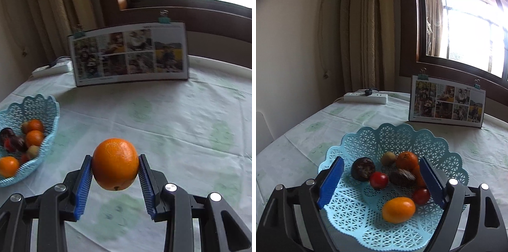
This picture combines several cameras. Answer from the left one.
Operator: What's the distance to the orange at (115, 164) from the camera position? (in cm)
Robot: It's about 10.1 centimetres away.
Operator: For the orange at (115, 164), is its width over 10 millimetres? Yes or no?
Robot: Yes.
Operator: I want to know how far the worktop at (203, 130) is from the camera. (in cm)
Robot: Roughly 21.4 centimetres.
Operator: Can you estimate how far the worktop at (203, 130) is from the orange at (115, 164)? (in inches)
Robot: Approximately 7.2 inches.
